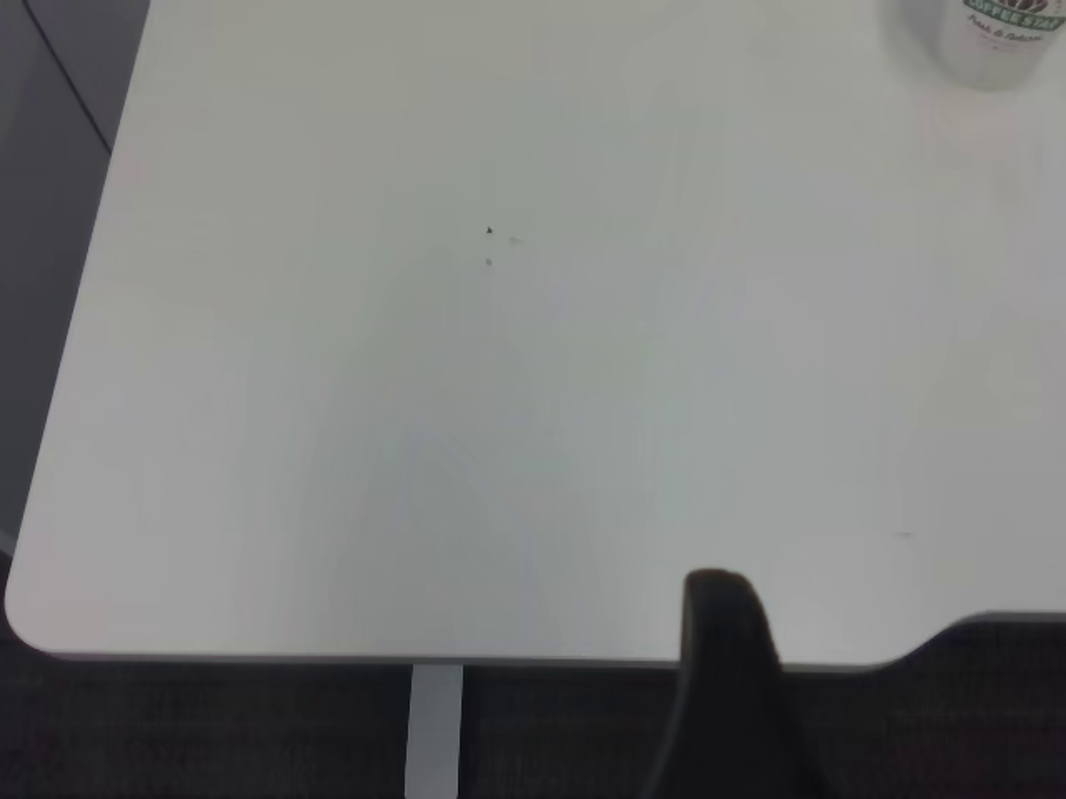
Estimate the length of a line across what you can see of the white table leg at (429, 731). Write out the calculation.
True size ≈ 5.9 cm
Endpoints: (408, 731), (458, 733)
Size in the image = sqrt((458 - 408)^2 + (733 - 731)^2) = 50 px
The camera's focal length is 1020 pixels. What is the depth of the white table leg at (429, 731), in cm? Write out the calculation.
Depth = focal length * true size / size in the image = 1020 * 5.9 / 50 = 120.4 cm
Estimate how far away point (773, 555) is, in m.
0.487
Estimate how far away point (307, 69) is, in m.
0.624
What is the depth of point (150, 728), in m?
1.230
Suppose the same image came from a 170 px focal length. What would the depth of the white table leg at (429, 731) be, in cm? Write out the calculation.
Depth = focal length * true size / size in the image = 170 * 5.9 / 50 = 20.1 cm
